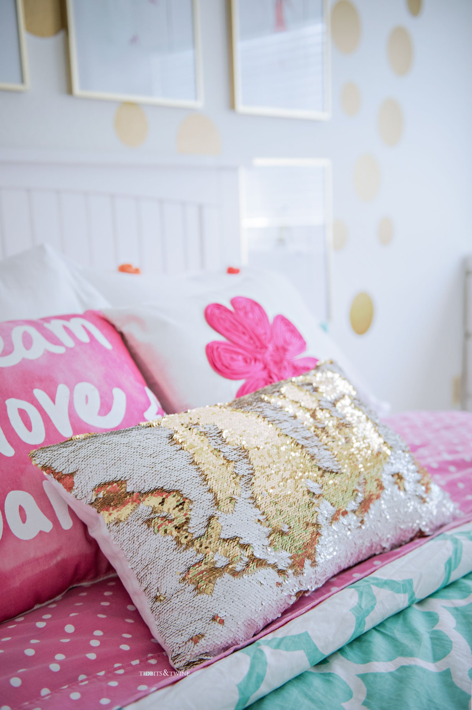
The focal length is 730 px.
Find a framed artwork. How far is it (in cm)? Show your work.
Position in the image: (290, 224)
Edge pixels: (273, 158), (320, 321)
Span in pixels = sqrt((320 - 273)^2 + (321 - 158)^2) = 170 px
Actual span: about 46.6 cm
Depth = focal length * actual span / span in pixels = 730 * 46.6 / 170 = 200.1 cm
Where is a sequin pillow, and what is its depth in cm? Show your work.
Position in the image: (243, 505)
Edge pixels: (93, 536), (425, 471)
Span in pixels = sqrt((425 - 93)^2 + (536 - 471)^2) = 338 px
Actual span: about 39.5 cm
Depth = focal length * actual span / span in pixels = 730 * 39.5 / 338 = 85.3 cm
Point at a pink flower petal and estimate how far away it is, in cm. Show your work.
Position in the image: (234, 327)
Edge pixels: (206, 307), (265, 348)
Span in pixels = sqrt((265 - 206)^2 + (348 - 307)^2) = 72 px
Actual span: about 11.5 cm
Depth = focal length * actual span / span in pixels = 730 * 11.5 / 72 = 116.6 cm
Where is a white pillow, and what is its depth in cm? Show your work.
Position in the image: (243, 342)
Edge pixels: (124, 338), (337, 346)
Span in pixels = sqrt((337 - 124)^2 + (346 - 338)^2) = 213 px
Actual span: about 33.8 cm
Depth = focal length * actual span / span in pixels = 730 * 33.8 / 213 = 115.8 cm
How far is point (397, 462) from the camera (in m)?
0.966
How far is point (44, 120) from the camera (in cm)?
152.9
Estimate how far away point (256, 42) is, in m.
1.801
